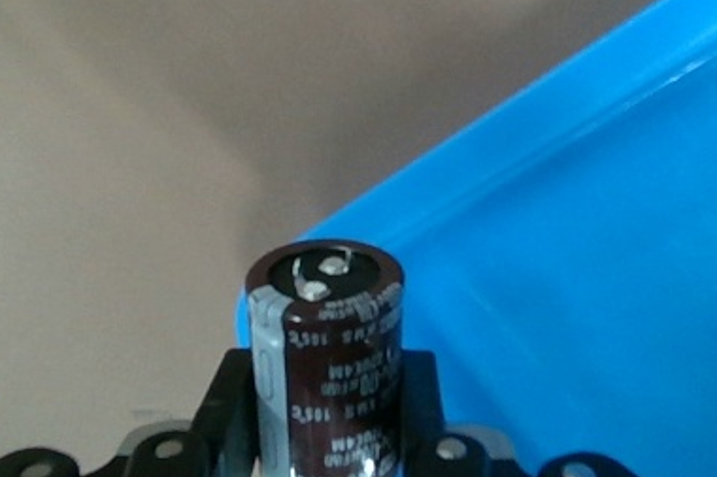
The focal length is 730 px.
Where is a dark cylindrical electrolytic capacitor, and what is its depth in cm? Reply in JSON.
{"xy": [323, 298], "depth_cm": 13.1}
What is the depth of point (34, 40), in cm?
24.7
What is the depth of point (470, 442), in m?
0.120
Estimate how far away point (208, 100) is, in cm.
23.3
